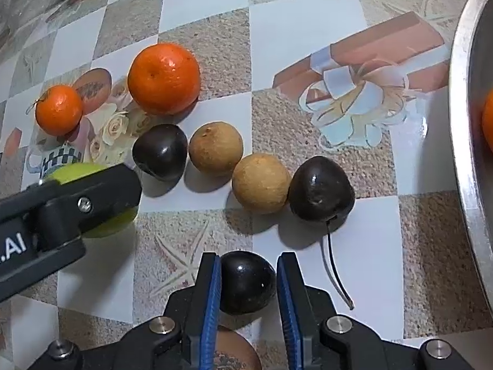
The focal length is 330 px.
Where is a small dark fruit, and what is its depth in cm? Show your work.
Pixel: (247, 275)
Endpoints: (247, 313), (248, 251)
Size in the image = √((248 − 247)² + (313 − 251)²) = 62 px
Real size ≈ 2.5 cm
Distance from the camera = focal length × real size / size in the image = 330 × 2.5 / 62 = 13.3 cm
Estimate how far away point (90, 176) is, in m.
0.118
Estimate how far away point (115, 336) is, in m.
0.161
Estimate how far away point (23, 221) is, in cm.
6.0
